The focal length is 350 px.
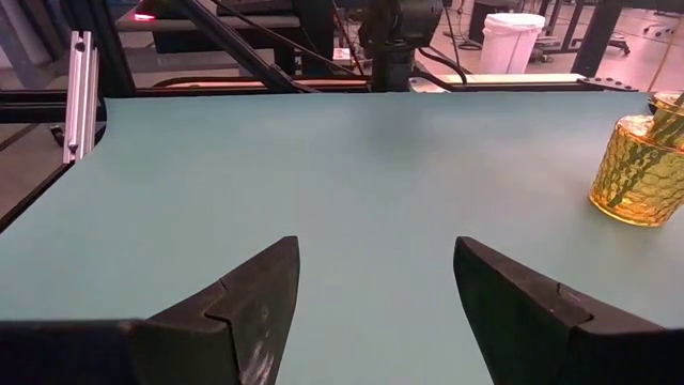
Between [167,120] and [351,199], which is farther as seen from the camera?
[167,120]

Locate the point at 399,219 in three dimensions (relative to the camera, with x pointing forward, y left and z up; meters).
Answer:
(0.295, -0.045, -0.022)

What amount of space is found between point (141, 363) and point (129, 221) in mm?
292

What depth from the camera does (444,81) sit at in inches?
20.17

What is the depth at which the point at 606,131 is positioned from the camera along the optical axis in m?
0.431

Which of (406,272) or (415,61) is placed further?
(415,61)

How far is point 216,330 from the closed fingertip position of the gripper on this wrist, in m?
0.063

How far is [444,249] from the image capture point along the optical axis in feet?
0.874

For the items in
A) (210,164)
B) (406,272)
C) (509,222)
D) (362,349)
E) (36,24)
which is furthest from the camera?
(36,24)

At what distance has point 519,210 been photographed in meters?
0.309

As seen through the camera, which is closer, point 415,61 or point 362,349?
point 362,349

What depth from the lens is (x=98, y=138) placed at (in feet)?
1.299

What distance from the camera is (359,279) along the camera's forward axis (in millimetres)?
241

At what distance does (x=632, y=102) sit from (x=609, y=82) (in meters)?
0.075

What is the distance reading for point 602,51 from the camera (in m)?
2.086

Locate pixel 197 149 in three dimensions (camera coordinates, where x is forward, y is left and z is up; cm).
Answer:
(37.7, 16.3, 4.9)

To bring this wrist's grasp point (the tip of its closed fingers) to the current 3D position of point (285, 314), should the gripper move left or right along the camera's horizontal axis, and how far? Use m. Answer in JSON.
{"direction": "left", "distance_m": 0.026}

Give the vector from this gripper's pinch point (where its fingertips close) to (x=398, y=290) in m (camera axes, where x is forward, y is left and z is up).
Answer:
(0.125, -0.024, -0.046)

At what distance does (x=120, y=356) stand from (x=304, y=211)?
267 mm

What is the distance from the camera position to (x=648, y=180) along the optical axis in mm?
284

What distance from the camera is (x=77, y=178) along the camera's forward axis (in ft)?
1.079

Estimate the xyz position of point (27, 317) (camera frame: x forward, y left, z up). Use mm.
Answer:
(208, 194, -75)

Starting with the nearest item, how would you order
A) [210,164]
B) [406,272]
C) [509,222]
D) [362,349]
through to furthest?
[362,349], [406,272], [509,222], [210,164]

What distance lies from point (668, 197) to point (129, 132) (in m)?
0.541

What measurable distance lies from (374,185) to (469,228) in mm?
96

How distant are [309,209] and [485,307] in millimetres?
228

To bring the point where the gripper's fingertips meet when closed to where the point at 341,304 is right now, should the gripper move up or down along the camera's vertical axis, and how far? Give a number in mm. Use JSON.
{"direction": "down", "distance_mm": 53}
